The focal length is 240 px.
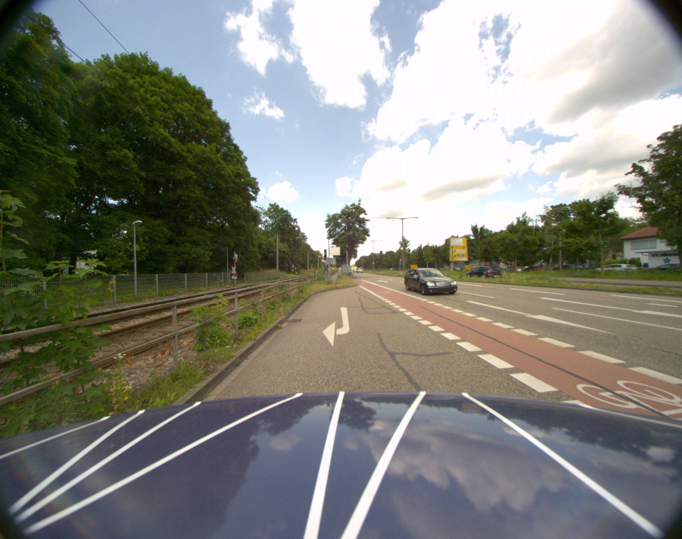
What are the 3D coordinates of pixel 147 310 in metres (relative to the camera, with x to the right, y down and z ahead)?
(-8.37, 1.65, 10.29)

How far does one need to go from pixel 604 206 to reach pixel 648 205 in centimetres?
741

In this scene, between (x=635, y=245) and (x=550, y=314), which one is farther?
(x=635, y=245)

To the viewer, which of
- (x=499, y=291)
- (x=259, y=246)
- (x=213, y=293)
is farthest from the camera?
(x=259, y=246)

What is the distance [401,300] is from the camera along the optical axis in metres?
12.0

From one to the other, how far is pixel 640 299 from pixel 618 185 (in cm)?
2689

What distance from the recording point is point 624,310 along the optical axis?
776 centimetres

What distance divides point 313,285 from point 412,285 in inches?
317

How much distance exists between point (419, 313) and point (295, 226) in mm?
60765

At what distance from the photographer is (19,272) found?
10.6m

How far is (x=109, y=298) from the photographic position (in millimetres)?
10774

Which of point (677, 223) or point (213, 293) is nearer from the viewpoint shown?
point (213, 293)

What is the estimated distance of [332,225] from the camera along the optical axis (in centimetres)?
3948

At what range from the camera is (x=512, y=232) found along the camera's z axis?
3459 cm

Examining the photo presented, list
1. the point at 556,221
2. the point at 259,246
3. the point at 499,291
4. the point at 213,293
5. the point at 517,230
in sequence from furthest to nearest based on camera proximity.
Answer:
the point at 556,221
the point at 259,246
the point at 517,230
the point at 213,293
the point at 499,291

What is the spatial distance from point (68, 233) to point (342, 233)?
31.2m

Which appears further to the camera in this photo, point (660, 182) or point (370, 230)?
point (370, 230)

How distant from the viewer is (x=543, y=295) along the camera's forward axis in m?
11.5

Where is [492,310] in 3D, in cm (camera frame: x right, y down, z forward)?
(533, 137, 851)

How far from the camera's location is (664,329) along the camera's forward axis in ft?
18.2

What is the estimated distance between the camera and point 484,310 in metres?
8.55

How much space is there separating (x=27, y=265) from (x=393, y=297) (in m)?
17.3

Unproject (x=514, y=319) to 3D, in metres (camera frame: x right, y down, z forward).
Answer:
(5.10, 1.39, 7.08)
